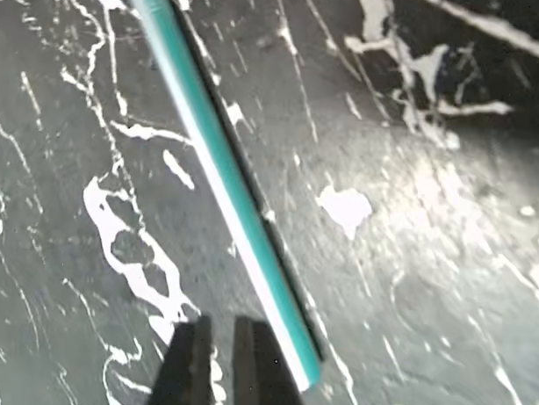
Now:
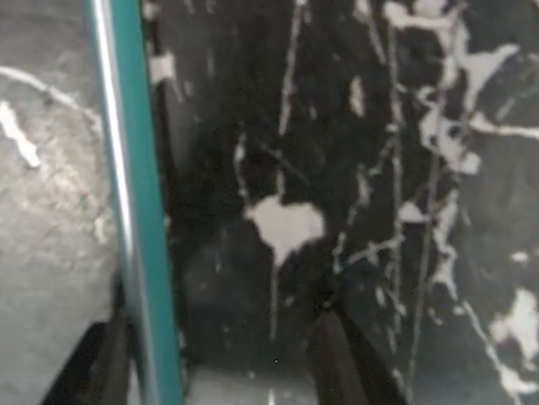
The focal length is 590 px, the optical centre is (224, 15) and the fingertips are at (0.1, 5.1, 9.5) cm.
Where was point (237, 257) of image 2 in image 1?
[323, 235]
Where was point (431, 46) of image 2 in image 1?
[386, 60]
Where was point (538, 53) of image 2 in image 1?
[465, 46]
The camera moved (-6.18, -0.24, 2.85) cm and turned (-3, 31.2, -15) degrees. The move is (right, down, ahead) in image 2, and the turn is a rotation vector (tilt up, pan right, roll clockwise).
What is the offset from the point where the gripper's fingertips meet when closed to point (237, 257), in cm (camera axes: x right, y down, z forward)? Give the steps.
In image 1: (323, 235)
Lens distortion: small
Corrected for the turn = (323, 235) rotated by (3, -31.2, 15) degrees = (-69, 192)
Disparity in x = -69 - 237 = -306 px
Pixels from centre = -69 - 224 = -293 px
Depth = (focal length · move right - pixels from centre · move ahead) / disparity = (590 · (-6.18) - (-293) · 2.85) / (-306) = (-3646.2 - (-835.05)) / (-306) = -2811.15 / (-306) = 9.2 cm
Right of the camera ≈ 0.2 cm
Down from the camera ≈ 3.5 cm
From the fingertips = (right, down, depth) - fingertips = (0.2, 3.5, 9.2) - (0.1, 5.1, 9.5) = (0.1, -1.6, -0.3) cm
Between the fingers? maybe
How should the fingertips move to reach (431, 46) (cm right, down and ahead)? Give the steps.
In image 1: (386, 60)
Lens distortion: small
Corrected for the turn = (386, 60) rotated by (3, -31.2, 15) degrees = (47, 26)
Disparity in x = 47 - 431 = -384 px
Pixels from centre = 47 - 224 = -177 px
Depth = (focal length · move right - pixels from centre · move ahead) / disparity = (590 · (-6.18) - (-177) · 2.85) / (-384) = (-3646.2 - (-504.45)) / (-384) = -3141.75 / (-384) = 8.2 cm
Right of the camera = (x - centre x) · depth / focal length = (431 - 224) · 8.2 / 590 = 2.9 cm
Down from the camera = (y - centre y) · depth / focal length = (46 - 15) · 8.2 / 590 = 0.4 cm
From the fingertips = (right, down, depth) - fingertips = (2.9, 0.4, 8.2) - (0.1, 5.1, 9.5) = (2.8, -4.7, -1.3) cm
Between the fingers? no
